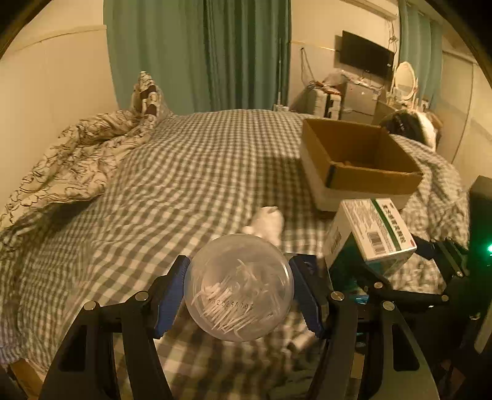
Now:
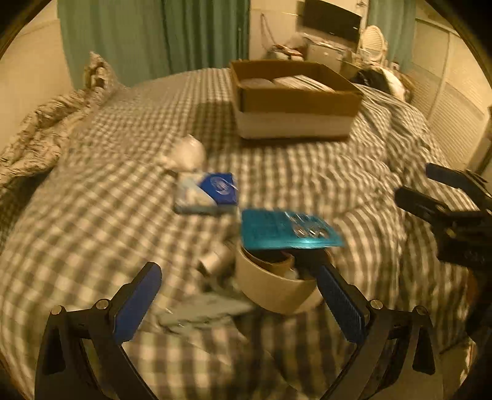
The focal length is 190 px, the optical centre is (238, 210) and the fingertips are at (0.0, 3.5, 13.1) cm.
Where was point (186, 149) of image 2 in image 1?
[270, 222]
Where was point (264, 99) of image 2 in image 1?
[349, 178]
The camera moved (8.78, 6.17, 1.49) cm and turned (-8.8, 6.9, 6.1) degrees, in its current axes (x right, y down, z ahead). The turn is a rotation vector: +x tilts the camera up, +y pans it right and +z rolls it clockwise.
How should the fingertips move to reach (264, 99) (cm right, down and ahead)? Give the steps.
Same point in image 1: (349, 178)
Lens distortion: too large to triangulate
Depth: about 23.2 cm
Right of the camera: about 3.6 cm
Down from the camera: about -15.6 cm
From the fingertips = (right, down, depth) - fingertips = (3.6, -15.6, 23.2) - (0.0, 3.5, 13.1) = (3.6, -19.1, 10.1) cm
Would the fingertips close on that exact spot? no
